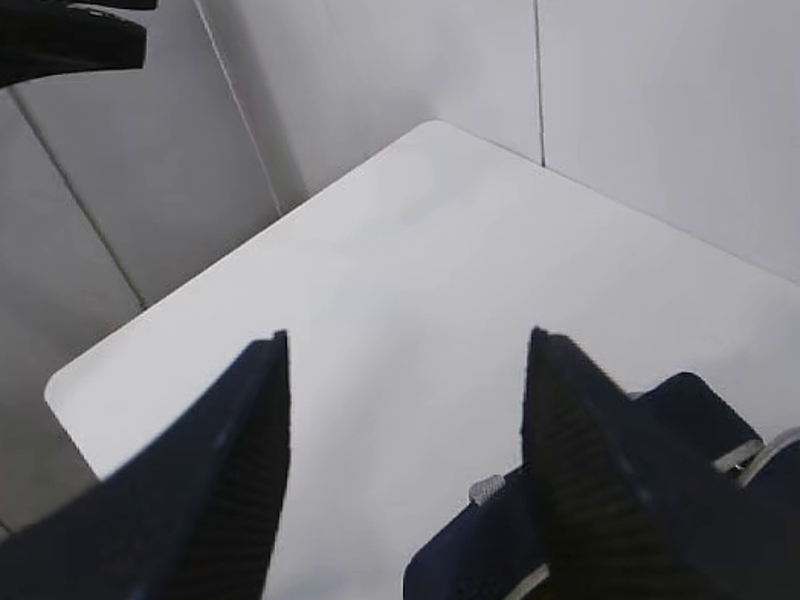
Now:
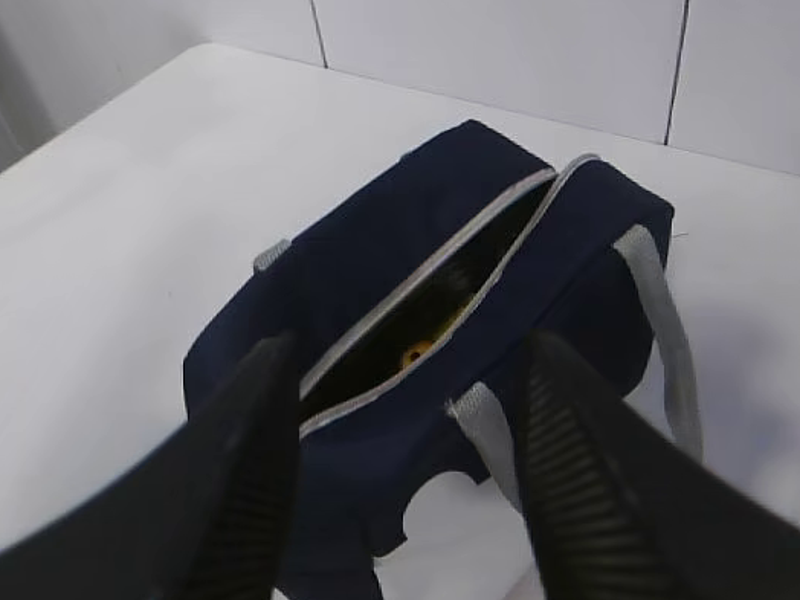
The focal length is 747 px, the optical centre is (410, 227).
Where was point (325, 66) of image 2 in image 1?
[543, 164]
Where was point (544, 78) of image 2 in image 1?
[766, 228]
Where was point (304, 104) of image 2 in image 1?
[519, 204]
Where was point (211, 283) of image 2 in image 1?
[420, 385]
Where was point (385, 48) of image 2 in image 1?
[605, 162]
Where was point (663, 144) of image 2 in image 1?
out of view
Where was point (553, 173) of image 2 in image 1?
[760, 445]
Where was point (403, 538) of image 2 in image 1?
out of view
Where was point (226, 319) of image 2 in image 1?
[453, 540]
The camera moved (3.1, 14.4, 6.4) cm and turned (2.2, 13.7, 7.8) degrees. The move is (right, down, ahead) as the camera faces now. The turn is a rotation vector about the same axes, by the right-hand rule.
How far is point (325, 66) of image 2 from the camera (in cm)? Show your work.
In image 1: (543, 164)
Lens distortion: small
Corrected for the turn = (543, 164) rotated by (-2.2, -13.7, -7.8) degrees = (356, 188)
Shift in y = 188 − 66 = 122 px
Pixels from centre = 188 − 227 = -39 px
Depth = (focal length × move down − pixels from centre × move ahead) / shift = (747 × 14.4 − (-39) × 6.4) / 122 = (10756.8 − (-249.6)) / 122 = 11006.4 / 122 = 90.2 cm
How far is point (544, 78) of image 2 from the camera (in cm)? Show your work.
In image 1: (766, 228)
Lens distortion: small
Corrected for the turn = (766, 228) rotated by (-2.2, -13.7, -7.8) degrees = (565, 223)
Shift in y = 223 − 78 = 145 px
Pixels from centre = 223 − 227 = -4 px
Depth = (focal length × move down − pixels from centre × move ahead) / shift = (747 × 14.4 − (-4) × 6.4) / 145 = (10756.8 − (-25.6)) / 145 = 10782.4 / 145 = 74.4 cm
